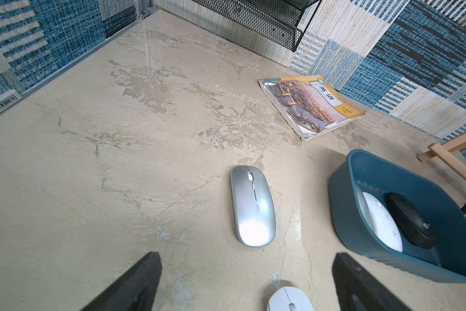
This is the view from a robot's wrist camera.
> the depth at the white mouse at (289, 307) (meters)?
0.190 m
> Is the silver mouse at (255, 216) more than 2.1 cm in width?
yes
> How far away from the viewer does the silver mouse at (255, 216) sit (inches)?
9.1 in
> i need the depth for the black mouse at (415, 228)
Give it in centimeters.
31.3 cm
